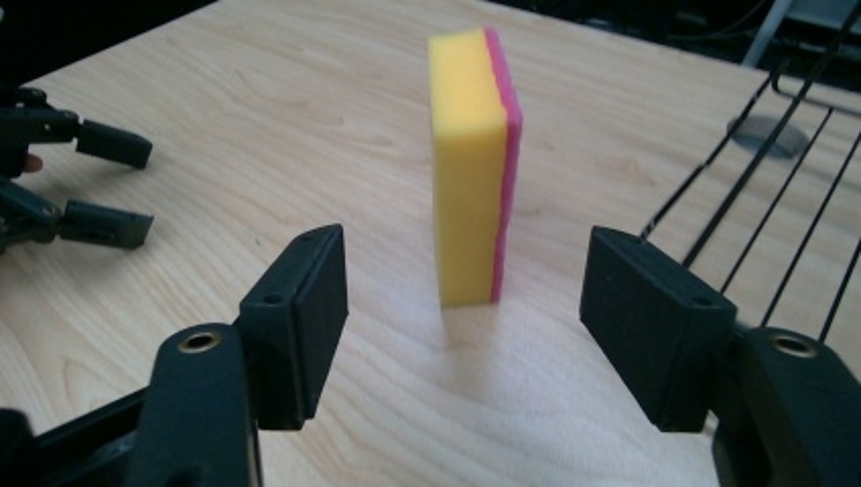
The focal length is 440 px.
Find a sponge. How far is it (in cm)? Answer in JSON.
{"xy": [472, 169], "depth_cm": 15.4}
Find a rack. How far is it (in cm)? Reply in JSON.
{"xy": [792, 183], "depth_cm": 26.8}
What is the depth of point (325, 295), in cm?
8.3
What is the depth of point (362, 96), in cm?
35.7
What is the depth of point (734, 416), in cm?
6.8
